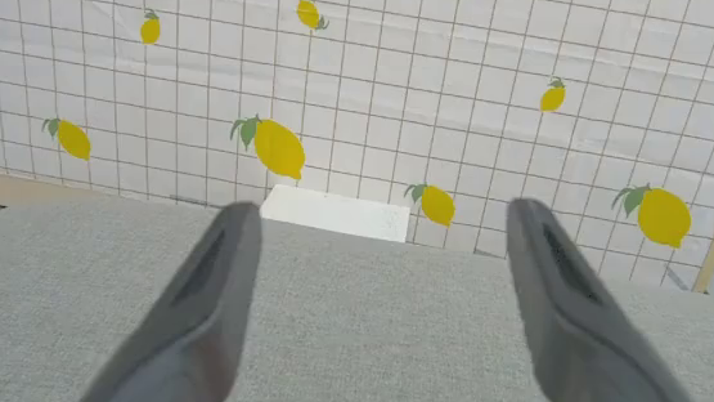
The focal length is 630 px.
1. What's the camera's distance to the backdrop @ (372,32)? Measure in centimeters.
87.4 centimeters
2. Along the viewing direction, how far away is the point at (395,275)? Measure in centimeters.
42.0 centimeters
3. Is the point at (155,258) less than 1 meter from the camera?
yes
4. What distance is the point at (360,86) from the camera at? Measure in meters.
0.913 meters
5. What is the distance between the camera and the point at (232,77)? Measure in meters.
0.932 meters
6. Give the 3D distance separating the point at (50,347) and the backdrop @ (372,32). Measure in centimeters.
65.6 centimeters
